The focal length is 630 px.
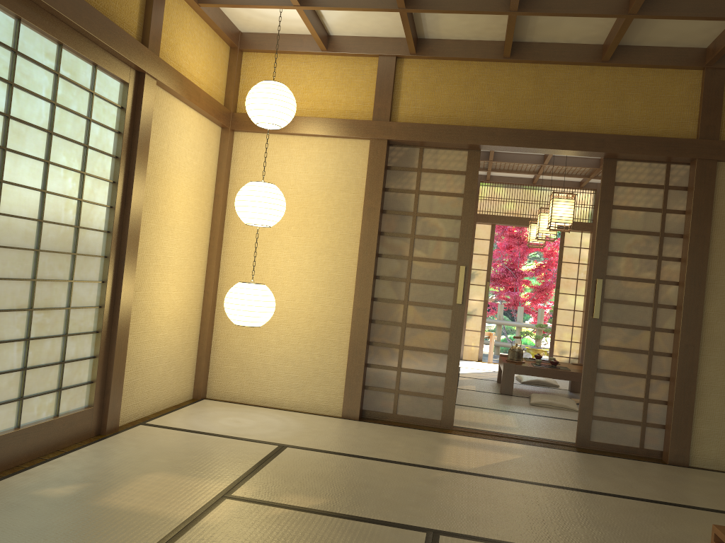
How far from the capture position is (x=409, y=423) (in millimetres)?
5009

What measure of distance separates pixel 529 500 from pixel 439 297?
1.96m

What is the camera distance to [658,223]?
4.77m

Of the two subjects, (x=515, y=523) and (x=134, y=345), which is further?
(x=134, y=345)

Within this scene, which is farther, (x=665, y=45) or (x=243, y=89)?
(x=243, y=89)

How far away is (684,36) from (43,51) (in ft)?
13.4

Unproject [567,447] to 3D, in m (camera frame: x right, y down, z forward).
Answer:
(1.55, 1.33, 4.74)

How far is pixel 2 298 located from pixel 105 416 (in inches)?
45.5

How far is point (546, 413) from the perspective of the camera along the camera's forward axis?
6.01m

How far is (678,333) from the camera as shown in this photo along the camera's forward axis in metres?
4.58

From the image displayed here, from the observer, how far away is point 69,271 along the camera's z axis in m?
3.43

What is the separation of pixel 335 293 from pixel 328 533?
101 inches

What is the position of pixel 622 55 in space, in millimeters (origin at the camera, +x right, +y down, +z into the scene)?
(1932, -1606, 4663)

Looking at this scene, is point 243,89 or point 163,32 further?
point 243,89

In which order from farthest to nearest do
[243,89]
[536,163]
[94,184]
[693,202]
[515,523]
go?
[536,163]
[243,89]
[693,202]
[94,184]
[515,523]

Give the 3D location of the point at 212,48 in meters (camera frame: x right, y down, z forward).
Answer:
(-1.16, -1.72, 4.84)

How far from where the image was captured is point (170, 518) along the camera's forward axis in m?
2.65

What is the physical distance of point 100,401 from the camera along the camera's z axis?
150 inches

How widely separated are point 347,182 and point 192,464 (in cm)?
256

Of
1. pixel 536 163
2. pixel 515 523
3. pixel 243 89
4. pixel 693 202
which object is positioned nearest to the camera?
pixel 515 523

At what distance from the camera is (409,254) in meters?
5.08

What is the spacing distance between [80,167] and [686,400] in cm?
430

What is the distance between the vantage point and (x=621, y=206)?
4.81m
